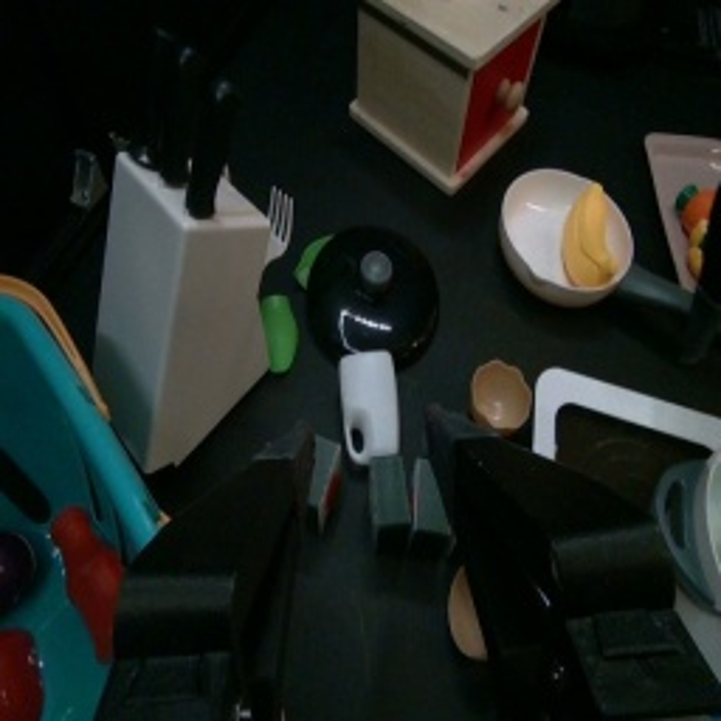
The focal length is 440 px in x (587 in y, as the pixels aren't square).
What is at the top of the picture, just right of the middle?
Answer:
It is a wooden box with a red front and a round knob.
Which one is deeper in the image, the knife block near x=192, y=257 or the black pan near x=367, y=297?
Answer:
the black pan
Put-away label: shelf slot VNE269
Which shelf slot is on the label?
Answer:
VNE269
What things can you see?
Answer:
knife block, fork, pan with lid, wooden box, toy banana, eggshell-like cup, teal bin, trays
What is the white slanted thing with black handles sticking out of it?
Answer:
a knife block
